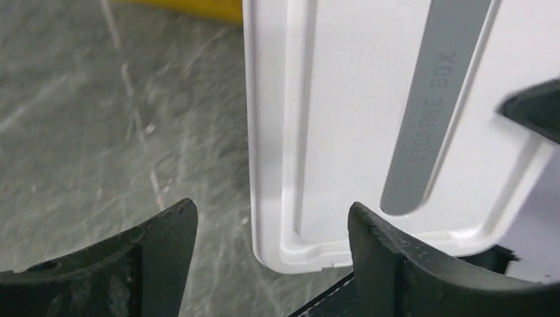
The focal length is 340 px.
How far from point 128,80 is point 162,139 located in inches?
2.46

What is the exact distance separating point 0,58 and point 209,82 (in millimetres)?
175

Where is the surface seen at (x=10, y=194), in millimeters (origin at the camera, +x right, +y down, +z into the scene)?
(-206, 27, 258)

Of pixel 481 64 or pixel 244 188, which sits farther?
pixel 244 188

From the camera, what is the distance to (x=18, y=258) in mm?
258

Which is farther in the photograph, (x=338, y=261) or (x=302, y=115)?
(x=338, y=261)

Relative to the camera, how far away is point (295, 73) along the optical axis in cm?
17.1

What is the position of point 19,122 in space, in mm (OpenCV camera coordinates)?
(-203, -28, 264)

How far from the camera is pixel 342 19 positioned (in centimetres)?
16.0

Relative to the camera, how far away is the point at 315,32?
16.1 centimetres

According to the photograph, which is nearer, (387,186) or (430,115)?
(430,115)

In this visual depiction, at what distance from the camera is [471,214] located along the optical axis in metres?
0.256

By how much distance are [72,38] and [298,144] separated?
23.1 centimetres

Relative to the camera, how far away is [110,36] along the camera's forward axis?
1.015 ft

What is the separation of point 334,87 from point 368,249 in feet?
0.315

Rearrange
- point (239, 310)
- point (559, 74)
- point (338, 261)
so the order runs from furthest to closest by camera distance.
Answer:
point (239, 310) > point (338, 261) > point (559, 74)

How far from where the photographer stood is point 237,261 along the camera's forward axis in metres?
0.372

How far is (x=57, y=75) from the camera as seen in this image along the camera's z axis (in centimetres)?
28.2

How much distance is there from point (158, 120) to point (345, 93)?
214 millimetres

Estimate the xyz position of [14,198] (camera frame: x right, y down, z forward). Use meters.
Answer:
(-0.204, 0.031, 0.259)

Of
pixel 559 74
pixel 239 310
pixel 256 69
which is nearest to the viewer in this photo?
pixel 256 69

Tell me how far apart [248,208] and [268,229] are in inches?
6.07

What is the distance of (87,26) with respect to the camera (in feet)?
0.981
